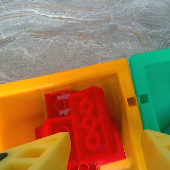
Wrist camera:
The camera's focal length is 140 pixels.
how should the end effector move to reach the green bin near (167, 53), relative to itself
(a) left: 1.9 in, up: 1.9 in, forward: 1.5 in
(b) right: 1.9 in, down: 1.9 in, forward: 1.5 in
(c) right: 1.9 in, up: 1.9 in, forward: 1.5 in
(d) left: 1.9 in, down: 1.9 in, forward: 1.5 in
(c) right: 1.9 in, up: 1.9 in, forward: 1.5 in
